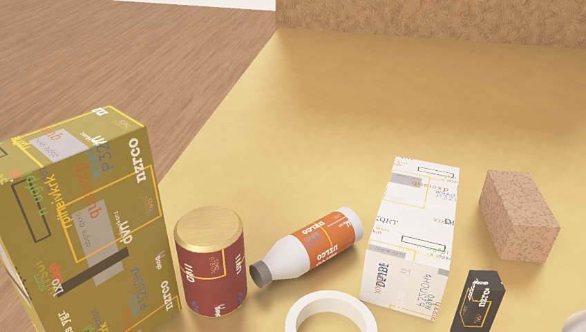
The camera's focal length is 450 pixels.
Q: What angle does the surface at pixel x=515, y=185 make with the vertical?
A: 90°
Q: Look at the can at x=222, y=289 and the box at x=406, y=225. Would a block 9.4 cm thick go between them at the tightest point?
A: Yes
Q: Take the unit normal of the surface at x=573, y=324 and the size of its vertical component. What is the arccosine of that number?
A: 64°
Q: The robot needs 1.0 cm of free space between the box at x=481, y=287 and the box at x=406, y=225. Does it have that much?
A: Yes
